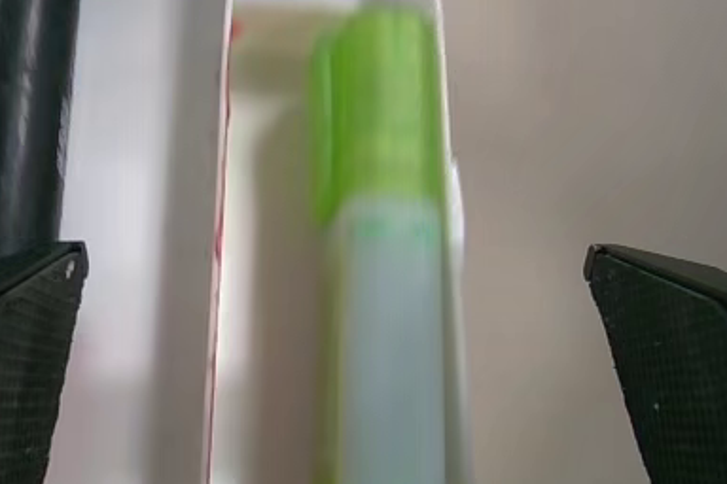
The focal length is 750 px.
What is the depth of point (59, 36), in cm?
13.8
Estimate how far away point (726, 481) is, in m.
0.072
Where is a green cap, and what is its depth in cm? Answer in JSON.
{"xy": [375, 91], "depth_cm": 13.8}
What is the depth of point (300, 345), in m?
0.135
